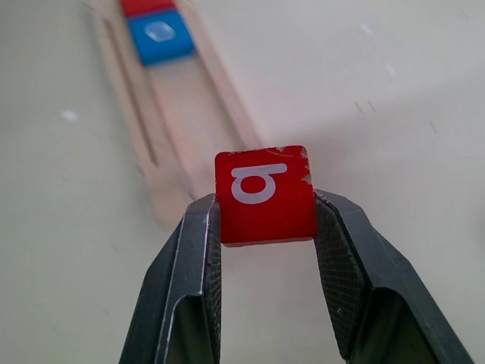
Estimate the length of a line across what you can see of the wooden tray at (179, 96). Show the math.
Physical size ≈ 6.2 cm
Edges: (125, 115), (229, 79)
Apparent size = √((229 − 125)² + (115 − 79)²) = 110 px
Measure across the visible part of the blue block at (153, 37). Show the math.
Physical size ≈ 3.2 cm
Edges: (135, 43), (185, 28)
Apparent size = √((185 − 135)² + (43 − 28)²) = 52 px
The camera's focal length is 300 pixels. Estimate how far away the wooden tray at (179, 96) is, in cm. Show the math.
Depth = focal length × physical size ÷ apparent size = 300 × 6.2 ÷ 110 = 16.9 cm
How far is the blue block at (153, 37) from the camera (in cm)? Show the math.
Depth = focal length × physical size ÷ apparent size = 300 × 3.2 ÷ 52 = 18.5 cm
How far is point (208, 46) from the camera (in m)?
0.180
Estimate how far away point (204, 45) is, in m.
0.180
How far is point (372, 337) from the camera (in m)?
0.062
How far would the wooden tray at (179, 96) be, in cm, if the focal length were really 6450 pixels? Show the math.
Depth = focal length × physical size ÷ apparent size = 6450 × 6.2 ÷ 110 = 363.5 cm
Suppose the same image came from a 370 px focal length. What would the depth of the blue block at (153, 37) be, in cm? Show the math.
Depth = focal length × physical size ÷ apparent size = 370 × 3.2 ÷ 52 = 22.8 cm
